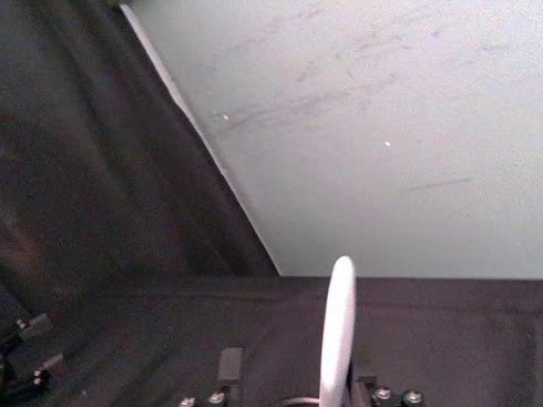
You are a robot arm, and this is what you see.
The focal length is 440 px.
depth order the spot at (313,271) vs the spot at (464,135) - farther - The spot at (313,271)
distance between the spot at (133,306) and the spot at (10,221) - 31.4 cm
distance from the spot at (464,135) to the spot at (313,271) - 52.6 cm
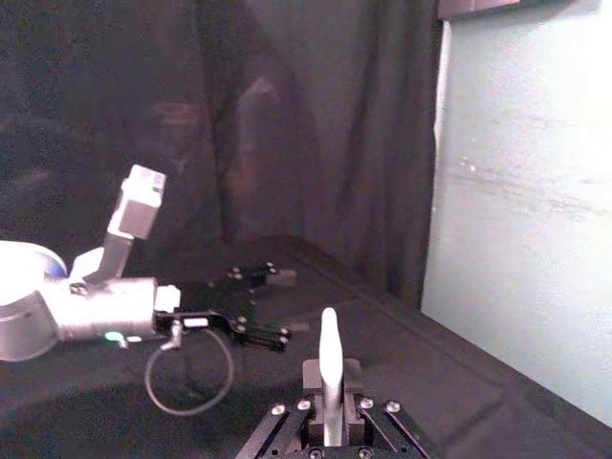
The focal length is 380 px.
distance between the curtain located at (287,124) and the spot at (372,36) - 23.7 cm
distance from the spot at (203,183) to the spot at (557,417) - 64.7 cm
